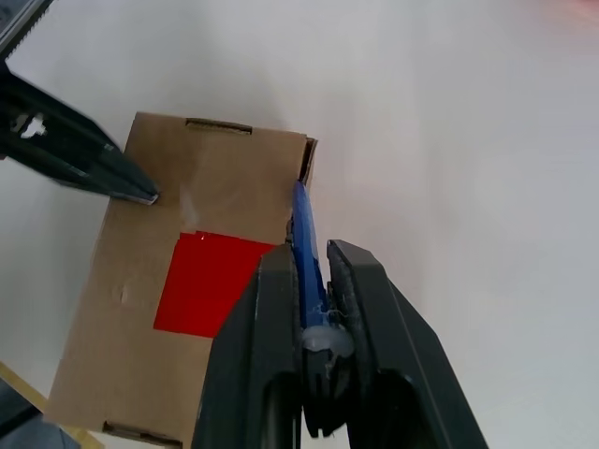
The depth of the spot at pixel column 279, row 101 exceeds that of the spot at pixel column 310, row 331 by 0.172 m.
The spot at pixel column 108, row 343 and the spot at pixel column 114, row 183 sit about 0.059 m from each other.
Between the spot at pixel column 221, row 344 and the spot at pixel column 108, row 343, the lens is nearest to the spot at pixel column 221, row 344.
